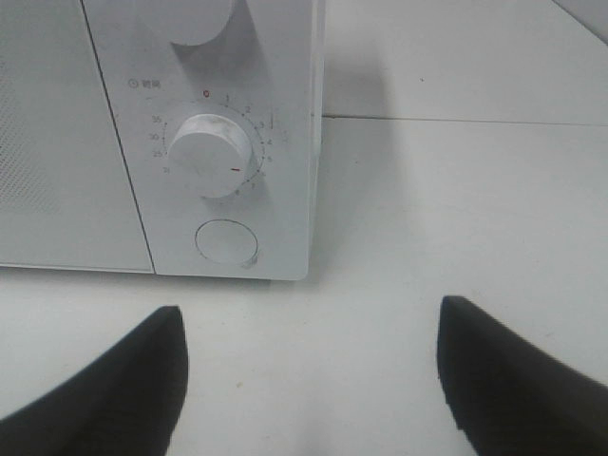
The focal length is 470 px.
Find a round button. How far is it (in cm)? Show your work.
Pixel: (224, 241)
Edge pixels: (195, 239), (258, 244)
Size in the image = sqrt((258 - 195)**2 + (244 - 239)**2) = 63 px
True size ~ 3.5 cm
Depth = focal length * true size / size in the image = 470 * 3.5 / 63 = 26.1 cm
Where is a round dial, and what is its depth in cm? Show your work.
Pixel: (210, 149)
Edge pixels: (178, 130), (245, 179)
Size in the image = sqrt((245 - 178)**2 + (179 - 130)**2) = 83 px
True size ~ 3.6 cm
Depth = focal length * true size / size in the image = 470 * 3.6 / 83 = 20.4 cm
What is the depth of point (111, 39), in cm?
19.8
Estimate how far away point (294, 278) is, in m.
0.279
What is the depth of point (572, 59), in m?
0.658
